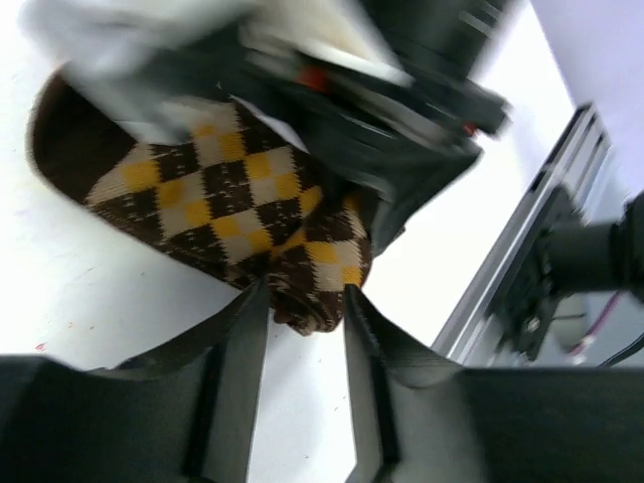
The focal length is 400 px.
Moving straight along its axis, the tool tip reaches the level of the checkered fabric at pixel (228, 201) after 2.0 in.
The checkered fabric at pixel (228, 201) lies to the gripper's left.
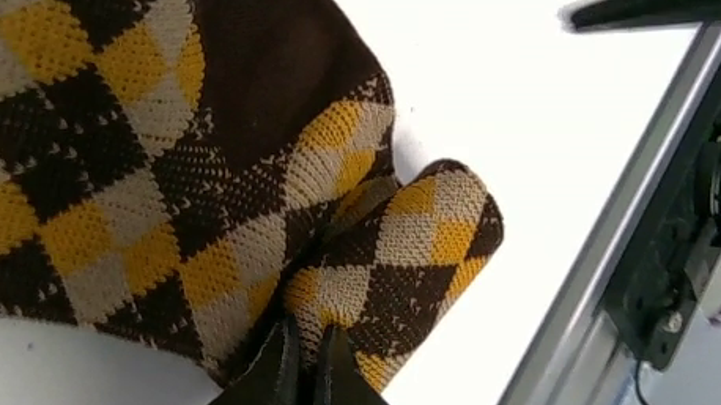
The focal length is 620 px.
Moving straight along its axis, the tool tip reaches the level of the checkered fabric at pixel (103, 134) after 0.5 in.
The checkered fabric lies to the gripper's left.
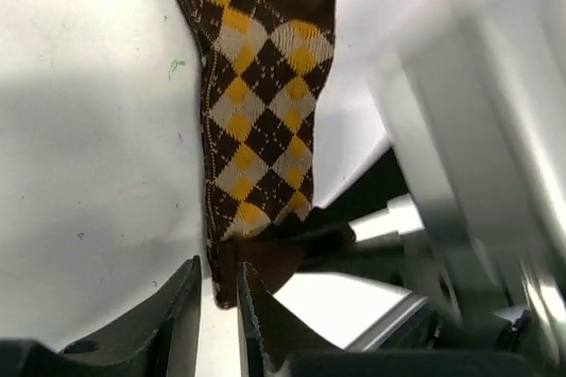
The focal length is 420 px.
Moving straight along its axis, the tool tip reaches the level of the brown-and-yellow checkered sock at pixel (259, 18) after 4.1 in.
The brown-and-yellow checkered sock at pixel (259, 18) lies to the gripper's right.
